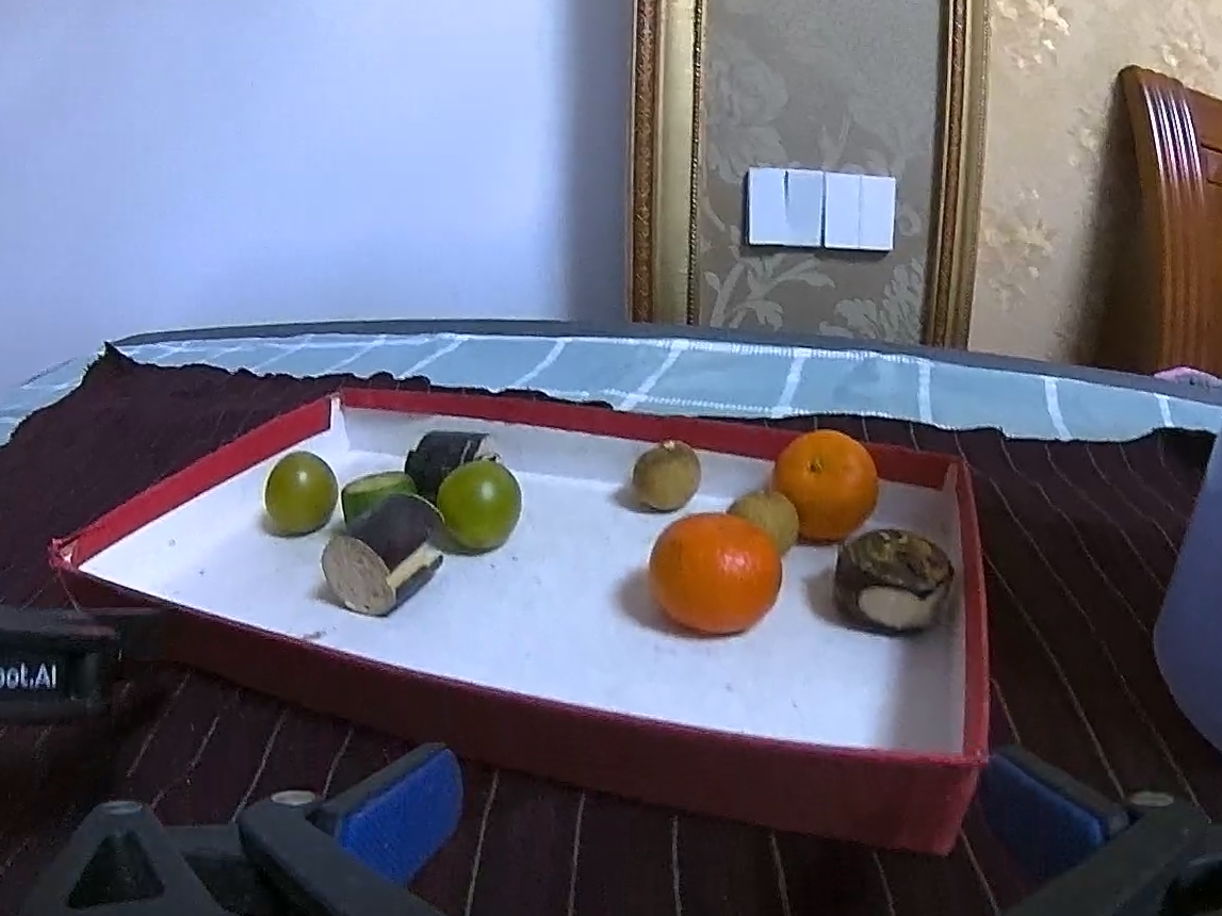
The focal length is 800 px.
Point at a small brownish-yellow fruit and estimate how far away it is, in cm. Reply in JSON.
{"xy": [668, 475], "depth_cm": 32.6}
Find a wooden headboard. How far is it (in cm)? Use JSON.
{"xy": [1212, 186], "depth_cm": 83.3}
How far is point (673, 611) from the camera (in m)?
0.253
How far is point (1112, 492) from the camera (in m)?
0.375
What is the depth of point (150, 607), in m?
0.208
